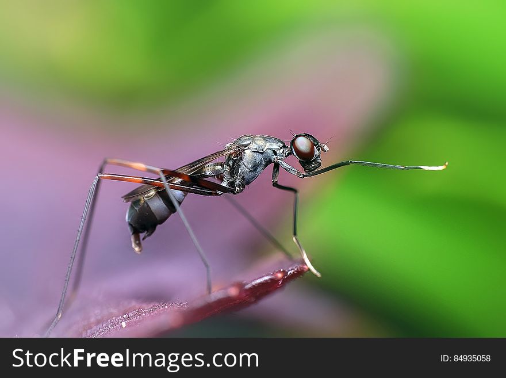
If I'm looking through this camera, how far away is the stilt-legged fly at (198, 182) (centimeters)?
About 2.9 centimeters

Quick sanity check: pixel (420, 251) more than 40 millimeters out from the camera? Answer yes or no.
No

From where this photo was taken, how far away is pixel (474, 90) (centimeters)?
About 2.8 centimeters

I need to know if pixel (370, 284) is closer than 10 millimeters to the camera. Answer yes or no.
No

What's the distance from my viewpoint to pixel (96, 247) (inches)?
About 1.0 inches

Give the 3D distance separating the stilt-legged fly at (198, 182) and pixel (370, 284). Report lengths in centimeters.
About 0.9 centimeters

